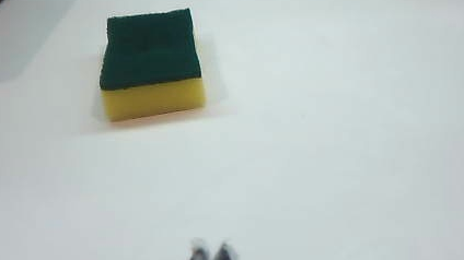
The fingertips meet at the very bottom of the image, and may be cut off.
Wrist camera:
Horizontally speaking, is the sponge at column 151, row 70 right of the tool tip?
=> No.
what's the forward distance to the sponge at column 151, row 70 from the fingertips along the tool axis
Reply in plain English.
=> Roughly 23.3 cm ahead of the tips.
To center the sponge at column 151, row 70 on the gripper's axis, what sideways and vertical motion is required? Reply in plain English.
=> It's 7.4 cm to the left and 10.8 cm down in the gripper's frame.
